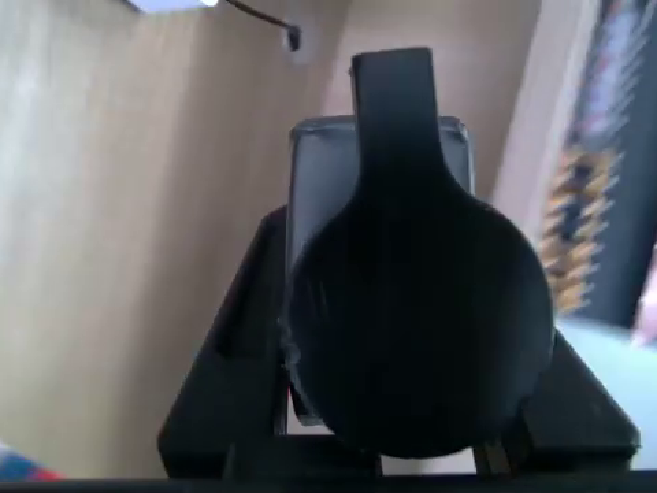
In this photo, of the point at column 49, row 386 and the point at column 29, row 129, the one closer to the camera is the point at column 29, row 129.
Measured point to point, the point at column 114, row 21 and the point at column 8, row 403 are 24 cm apart.
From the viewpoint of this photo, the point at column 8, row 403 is 26 cm away.
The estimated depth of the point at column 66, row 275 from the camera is 27 cm.
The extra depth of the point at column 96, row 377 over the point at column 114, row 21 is 5 cm.
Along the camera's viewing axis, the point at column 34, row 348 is 27 cm out.
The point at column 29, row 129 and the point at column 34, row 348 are 13 cm apart.
